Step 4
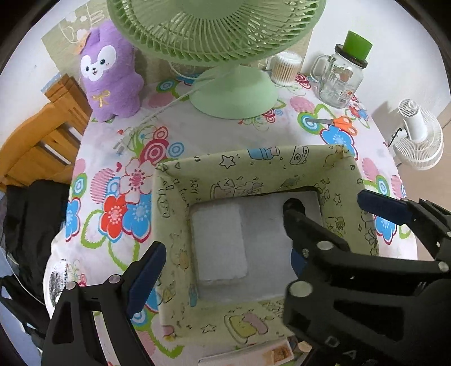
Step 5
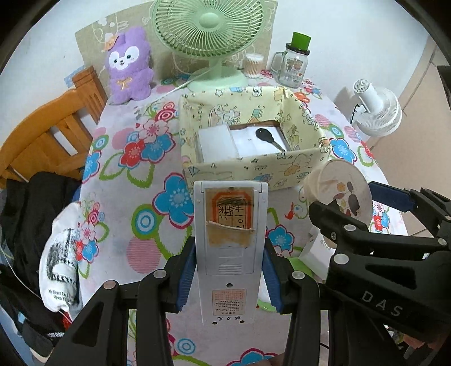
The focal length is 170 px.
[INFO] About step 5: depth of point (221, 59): 0.345 m
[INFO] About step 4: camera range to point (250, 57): 0.160 m
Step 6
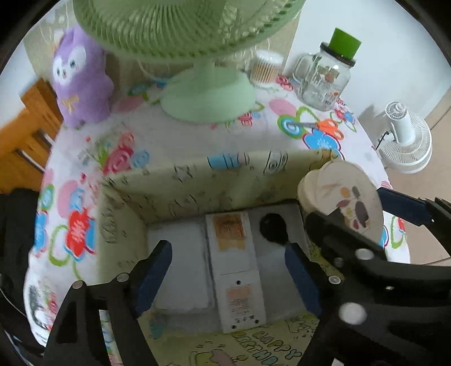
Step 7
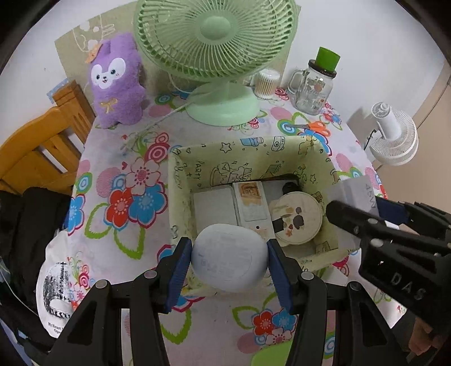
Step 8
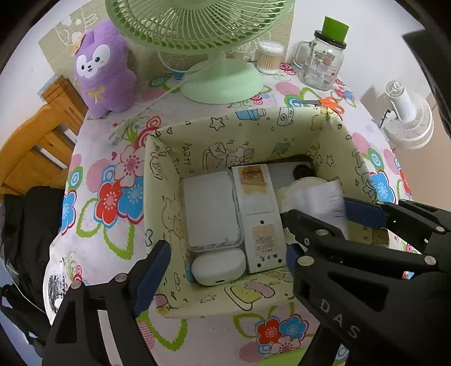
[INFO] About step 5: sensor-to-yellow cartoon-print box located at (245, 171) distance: 0.198 m
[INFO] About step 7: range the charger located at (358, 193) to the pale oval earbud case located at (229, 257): 0.111 m
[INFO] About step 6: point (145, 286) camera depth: 0.069 m
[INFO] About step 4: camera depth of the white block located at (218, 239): 0.176 m
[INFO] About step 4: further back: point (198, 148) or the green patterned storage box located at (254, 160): point (198, 148)
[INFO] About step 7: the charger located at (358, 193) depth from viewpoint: 0.109 m
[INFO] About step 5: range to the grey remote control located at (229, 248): 0.101 m
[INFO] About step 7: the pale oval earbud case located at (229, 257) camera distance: 0.099 m
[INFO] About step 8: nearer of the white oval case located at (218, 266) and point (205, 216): the white oval case located at (218, 266)
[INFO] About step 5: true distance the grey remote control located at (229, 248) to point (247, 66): 0.533 m
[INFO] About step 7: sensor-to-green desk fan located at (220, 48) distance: 0.157 m
